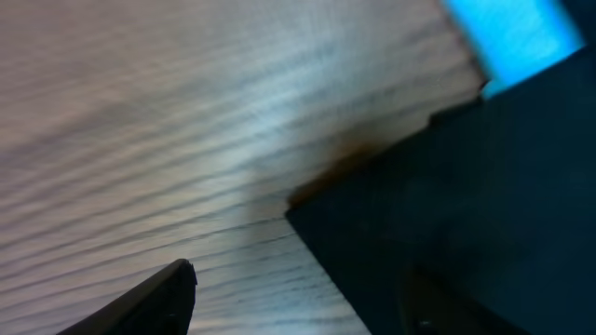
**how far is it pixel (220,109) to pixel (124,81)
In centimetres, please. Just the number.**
4.8

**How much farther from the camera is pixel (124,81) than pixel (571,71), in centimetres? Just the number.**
2.3

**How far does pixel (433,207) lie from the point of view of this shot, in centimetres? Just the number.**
13.6

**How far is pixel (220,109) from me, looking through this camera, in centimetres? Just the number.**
14.1

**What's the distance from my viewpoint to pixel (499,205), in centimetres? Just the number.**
13.3

